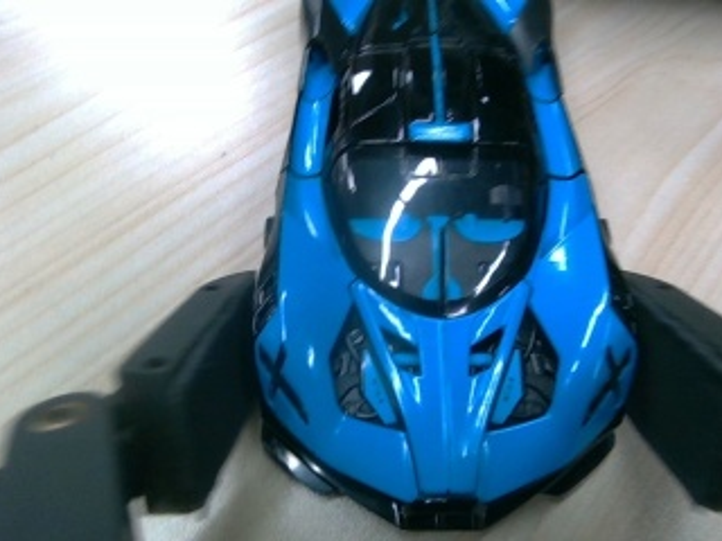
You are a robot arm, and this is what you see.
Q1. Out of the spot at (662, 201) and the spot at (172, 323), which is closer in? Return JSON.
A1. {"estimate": "spot at (172, 323)"}

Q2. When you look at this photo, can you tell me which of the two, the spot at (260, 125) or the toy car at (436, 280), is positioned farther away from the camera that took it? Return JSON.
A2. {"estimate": "spot at (260, 125)"}

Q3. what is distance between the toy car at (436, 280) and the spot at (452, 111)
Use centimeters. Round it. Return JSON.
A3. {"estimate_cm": 3}

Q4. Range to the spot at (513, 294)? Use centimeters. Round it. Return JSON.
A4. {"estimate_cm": 8}

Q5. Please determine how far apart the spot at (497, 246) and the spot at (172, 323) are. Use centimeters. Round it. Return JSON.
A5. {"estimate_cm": 5}

